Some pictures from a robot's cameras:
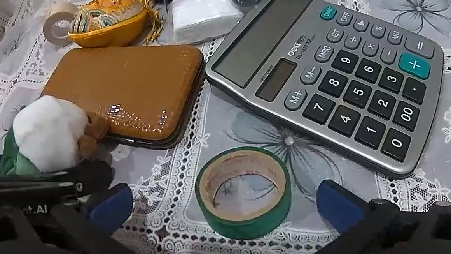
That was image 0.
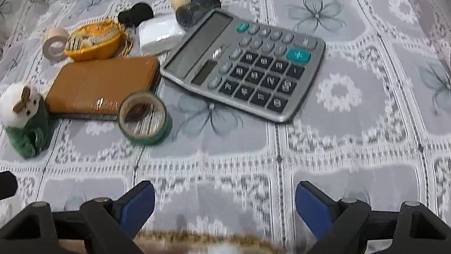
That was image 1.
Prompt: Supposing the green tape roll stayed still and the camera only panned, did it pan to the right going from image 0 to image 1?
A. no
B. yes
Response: B.

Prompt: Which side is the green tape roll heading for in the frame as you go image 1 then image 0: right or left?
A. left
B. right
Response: B.

